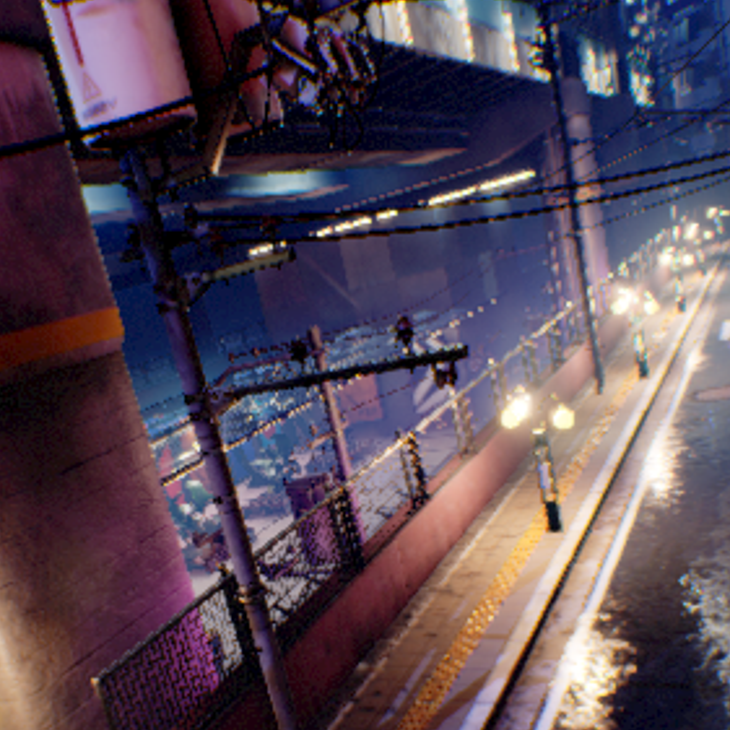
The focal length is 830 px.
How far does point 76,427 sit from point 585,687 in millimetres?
6397

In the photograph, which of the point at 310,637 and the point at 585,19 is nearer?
the point at 310,637

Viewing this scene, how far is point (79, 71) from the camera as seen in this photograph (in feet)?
18.3

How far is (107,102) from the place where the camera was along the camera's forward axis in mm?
5545

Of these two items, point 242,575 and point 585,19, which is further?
point 585,19

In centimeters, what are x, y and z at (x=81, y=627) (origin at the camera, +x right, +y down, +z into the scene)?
(-306, 283, 834)

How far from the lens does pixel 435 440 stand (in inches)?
1883

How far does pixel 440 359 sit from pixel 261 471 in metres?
44.9

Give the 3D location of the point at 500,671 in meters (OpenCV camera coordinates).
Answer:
(1.56, 3.63, 9.51)

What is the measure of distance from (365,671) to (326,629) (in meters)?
0.91

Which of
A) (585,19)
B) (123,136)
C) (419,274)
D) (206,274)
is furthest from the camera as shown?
(419,274)

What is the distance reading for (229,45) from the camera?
6632 millimetres

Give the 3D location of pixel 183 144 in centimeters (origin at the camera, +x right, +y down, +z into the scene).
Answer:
(-405, -463, 1873)

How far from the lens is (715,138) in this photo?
63275 mm

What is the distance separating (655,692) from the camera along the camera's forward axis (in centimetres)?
888

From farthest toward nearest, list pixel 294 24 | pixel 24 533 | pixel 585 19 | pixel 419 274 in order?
pixel 419 274 → pixel 585 19 → pixel 24 533 → pixel 294 24

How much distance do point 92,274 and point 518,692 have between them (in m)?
6.84

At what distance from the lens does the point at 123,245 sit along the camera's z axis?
41.4 meters

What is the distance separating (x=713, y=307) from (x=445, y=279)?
17607 mm

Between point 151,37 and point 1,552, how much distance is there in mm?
4879

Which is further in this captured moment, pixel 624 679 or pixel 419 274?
pixel 419 274

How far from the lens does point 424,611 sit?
455 inches

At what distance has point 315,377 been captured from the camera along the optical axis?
648 centimetres
